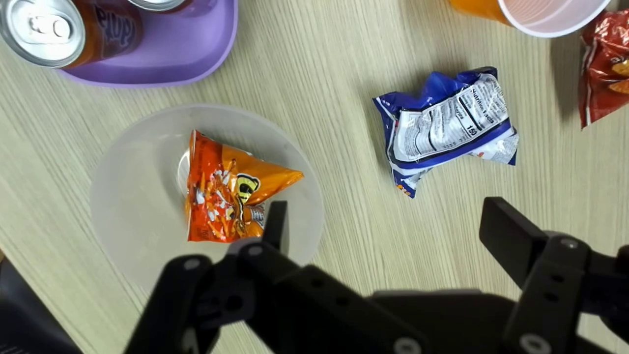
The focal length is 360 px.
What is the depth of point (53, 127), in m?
0.357
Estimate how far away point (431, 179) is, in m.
0.416
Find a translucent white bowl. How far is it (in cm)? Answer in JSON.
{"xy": [136, 195], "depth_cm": 35.4}
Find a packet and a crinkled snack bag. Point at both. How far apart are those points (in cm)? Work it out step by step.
Packet: pixel (448, 124), depth ≈ 34.2 cm
Crinkled snack bag: pixel (234, 181), depth ≈ 33.3 cm
Offset across the image ≈ 20.8 cm
Depth offset = 34.2 − 33.3 = 0.9 cm
Total distance = √(offset across the image² + depth offset²) = √(20.8² + 0.9²) = 20.8 cm
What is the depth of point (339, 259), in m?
0.445
